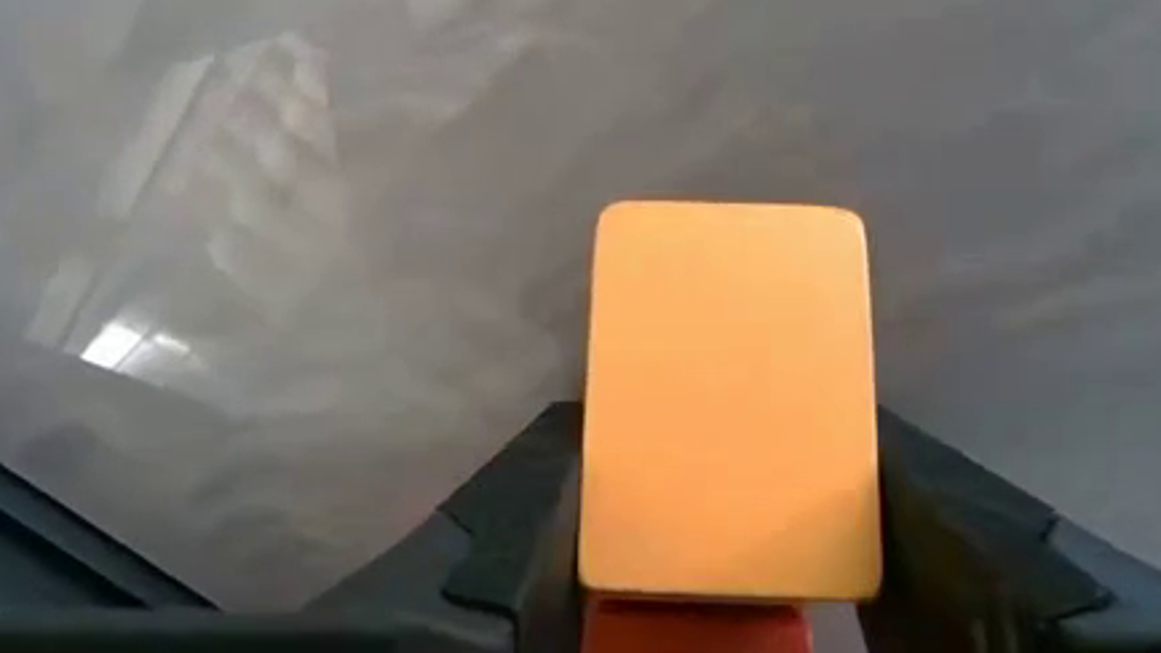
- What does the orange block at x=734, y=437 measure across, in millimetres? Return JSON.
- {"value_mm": 28}
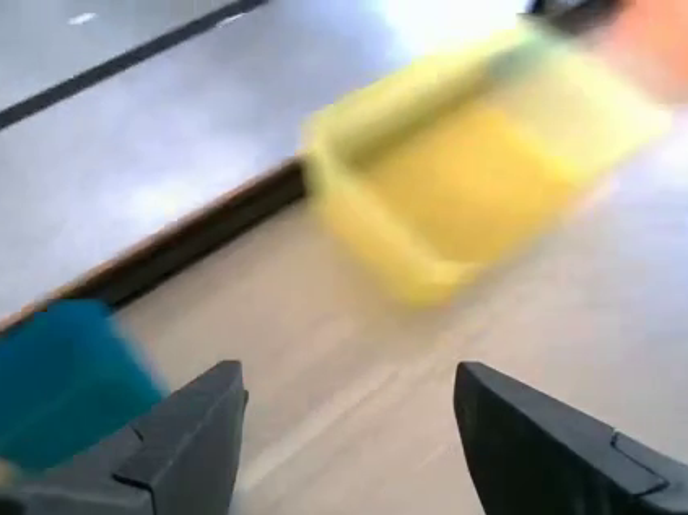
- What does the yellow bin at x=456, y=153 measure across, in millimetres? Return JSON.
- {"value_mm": 135}
